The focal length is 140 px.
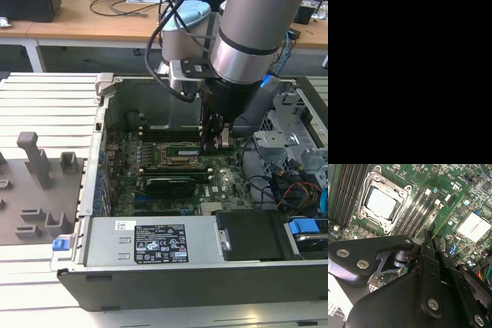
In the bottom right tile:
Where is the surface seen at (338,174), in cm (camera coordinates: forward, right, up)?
(22.9, -11.7, 11.7)

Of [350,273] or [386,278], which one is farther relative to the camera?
[386,278]

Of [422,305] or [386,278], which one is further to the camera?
[386,278]

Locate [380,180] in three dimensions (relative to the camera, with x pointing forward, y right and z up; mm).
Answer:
(220, -48, 106)

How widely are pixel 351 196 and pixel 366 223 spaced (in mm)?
55

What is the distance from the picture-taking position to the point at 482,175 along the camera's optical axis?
0.635 ft

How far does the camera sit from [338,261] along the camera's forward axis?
71mm

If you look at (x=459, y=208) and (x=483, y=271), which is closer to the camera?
(x=459, y=208)

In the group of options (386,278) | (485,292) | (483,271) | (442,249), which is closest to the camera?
(485,292)

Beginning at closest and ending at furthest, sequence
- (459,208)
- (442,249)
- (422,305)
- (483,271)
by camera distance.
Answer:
(422,305)
(442,249)
(459,208)
(483,271)

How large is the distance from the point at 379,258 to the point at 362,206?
0.602 ft

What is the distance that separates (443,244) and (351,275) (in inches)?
6.52

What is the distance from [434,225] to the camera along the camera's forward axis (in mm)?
165

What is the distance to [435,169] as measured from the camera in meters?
0.20

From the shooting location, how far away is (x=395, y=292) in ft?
0.23

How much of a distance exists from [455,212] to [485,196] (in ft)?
0.17

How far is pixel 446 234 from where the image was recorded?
0.25 m

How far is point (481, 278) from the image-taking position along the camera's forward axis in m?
0.25

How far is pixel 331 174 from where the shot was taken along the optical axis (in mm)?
231

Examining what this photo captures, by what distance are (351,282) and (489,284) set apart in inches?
9.08

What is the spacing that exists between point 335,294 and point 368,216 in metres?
0.20

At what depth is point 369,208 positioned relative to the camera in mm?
245

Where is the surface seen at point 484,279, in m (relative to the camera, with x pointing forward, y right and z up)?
(0.237, 0.136, -0.062)
